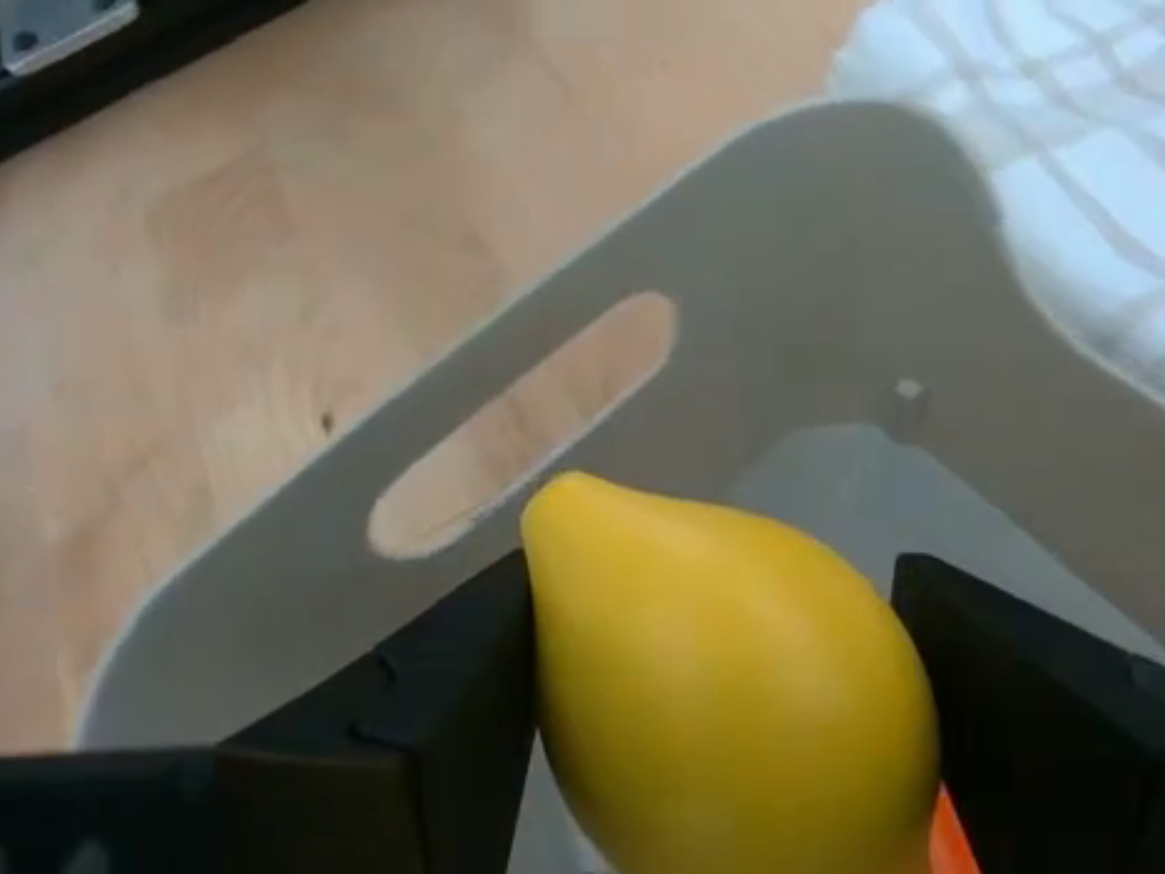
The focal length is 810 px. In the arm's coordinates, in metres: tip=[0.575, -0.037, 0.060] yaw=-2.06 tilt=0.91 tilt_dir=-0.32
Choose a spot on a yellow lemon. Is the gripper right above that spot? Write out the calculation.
Yellow lemon: at (715, 673)
Spot straight below the gripper: (735, 597)
Gap right in the picture ≈ 0.002 m
Gap up in the picture ≈ -0.018 m
Picture right, in the arm's axes = (cos(yaw), sin(yaw)) = (cos(-2.06), sin(-2.06)) = (-0.470, -0.883)
Picture up, in the arm's axes = (-sin(yaw), cos(yaw)) = (0.883, -0.470)
Move = gap right × picture right + gap up × picture up = 0.002 × (-0.470, -0.883) + (-0.018) × (0.883, -0.470) = (-0.017, 0.007) m
Goal = tip + move = (0.575, -0.037) + (-0.017, 0.007) = (0.558, -0.030) m
Distance to move = √((-0.017)² + 0.007²) = 0.018 m
Lined up (within 0.02 m)? 0.018 < 0.02, so yes
